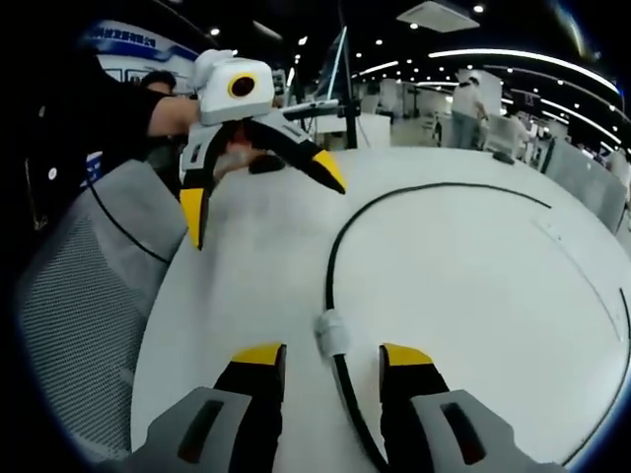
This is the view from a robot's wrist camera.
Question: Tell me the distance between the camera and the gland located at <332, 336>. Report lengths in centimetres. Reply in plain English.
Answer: 12.8 centimetres or so.

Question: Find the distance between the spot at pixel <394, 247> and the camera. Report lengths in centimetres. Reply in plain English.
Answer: 21.4 centimetres.

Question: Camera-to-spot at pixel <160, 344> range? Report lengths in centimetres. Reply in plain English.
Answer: Roughly 13.3 centimetres from the viewpoint.

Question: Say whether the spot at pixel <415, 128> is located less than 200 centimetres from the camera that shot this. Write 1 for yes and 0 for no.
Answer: 0

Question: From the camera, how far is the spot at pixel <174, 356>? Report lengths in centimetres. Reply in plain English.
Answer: The spot at pixel <174, 356> sits about 12.6 centimetres away.

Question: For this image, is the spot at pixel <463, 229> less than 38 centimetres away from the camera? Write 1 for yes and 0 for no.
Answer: 1

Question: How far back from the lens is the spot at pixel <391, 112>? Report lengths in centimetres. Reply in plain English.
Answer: Looks like 435.8 centimetres.

